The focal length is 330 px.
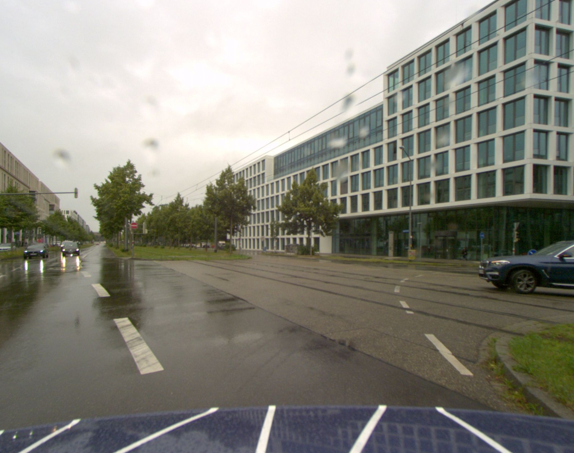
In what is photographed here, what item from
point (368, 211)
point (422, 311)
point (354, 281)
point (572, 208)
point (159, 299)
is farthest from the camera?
point (368, 211)

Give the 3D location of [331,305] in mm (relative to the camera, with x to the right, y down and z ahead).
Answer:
(1086, 1966, 8093)

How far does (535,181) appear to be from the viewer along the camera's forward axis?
33.0 m

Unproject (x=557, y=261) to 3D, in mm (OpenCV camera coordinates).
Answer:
(7650, 1026, 9598)

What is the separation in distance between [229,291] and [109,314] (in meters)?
3.59

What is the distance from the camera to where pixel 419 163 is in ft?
147

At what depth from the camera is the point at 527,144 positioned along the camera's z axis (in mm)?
33686

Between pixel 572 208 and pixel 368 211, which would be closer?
pixel 572 208

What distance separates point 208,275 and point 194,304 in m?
6.41

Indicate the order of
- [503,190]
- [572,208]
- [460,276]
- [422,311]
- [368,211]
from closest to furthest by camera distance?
[422,311], [460,276], [503,190], [572,208], [368,211]

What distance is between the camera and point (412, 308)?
794cm

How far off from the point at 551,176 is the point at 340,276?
1220 inches

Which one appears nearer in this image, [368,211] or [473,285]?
[473,285]

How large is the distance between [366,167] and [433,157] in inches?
509

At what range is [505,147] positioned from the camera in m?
35.7

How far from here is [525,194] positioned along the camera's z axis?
110ft

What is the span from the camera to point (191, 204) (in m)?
65.2

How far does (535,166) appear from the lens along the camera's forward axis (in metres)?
33.1

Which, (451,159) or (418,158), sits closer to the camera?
(451,159)

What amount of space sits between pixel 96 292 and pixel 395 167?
45321 mm

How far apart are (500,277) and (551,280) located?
4.02ft

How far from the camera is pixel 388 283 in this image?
500 inches

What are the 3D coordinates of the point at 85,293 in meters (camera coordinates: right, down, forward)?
(-6.18, 2.06, 9.61)
